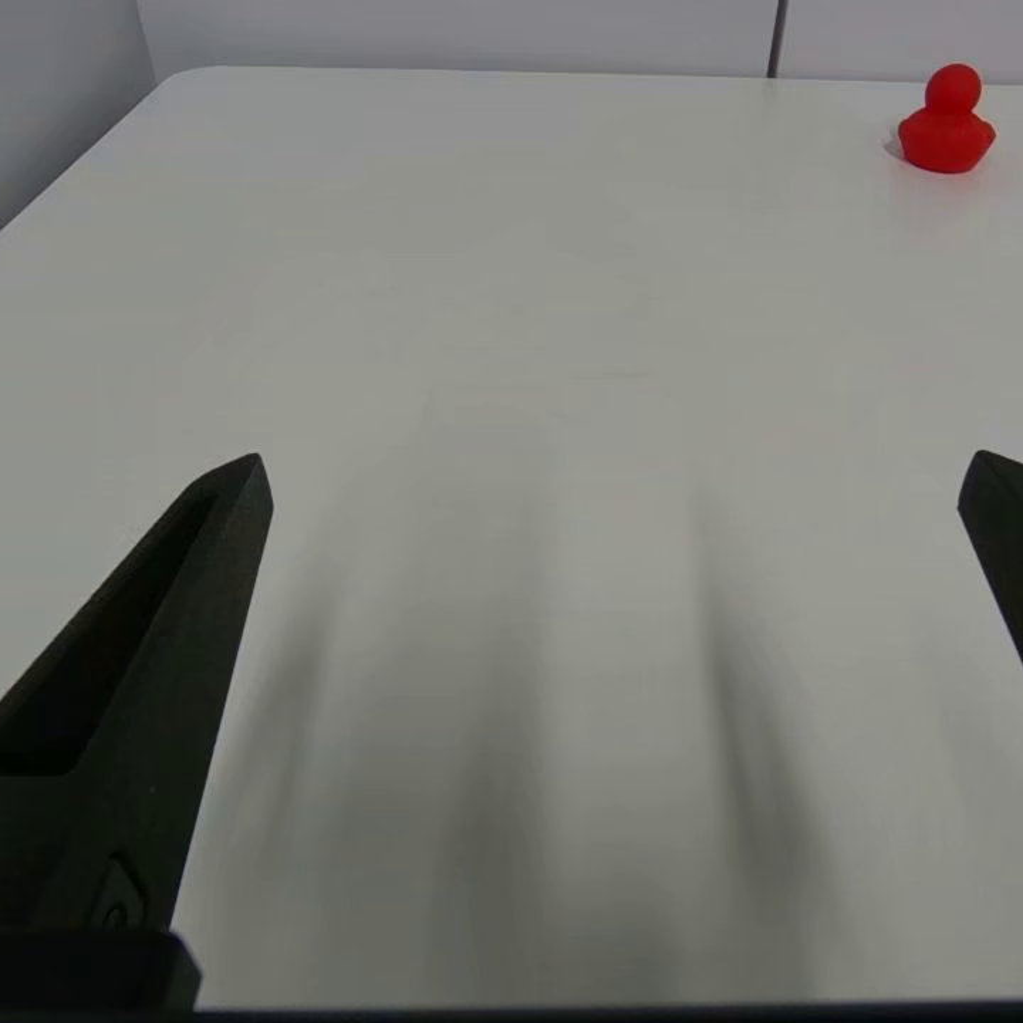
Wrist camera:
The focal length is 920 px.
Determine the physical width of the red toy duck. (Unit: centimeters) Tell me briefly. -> Measured across, the red toy duck comes to 3.9 centimetres.
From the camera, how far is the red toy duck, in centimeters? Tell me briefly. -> The red toy duck sits 45.5 centimetres from the camera.
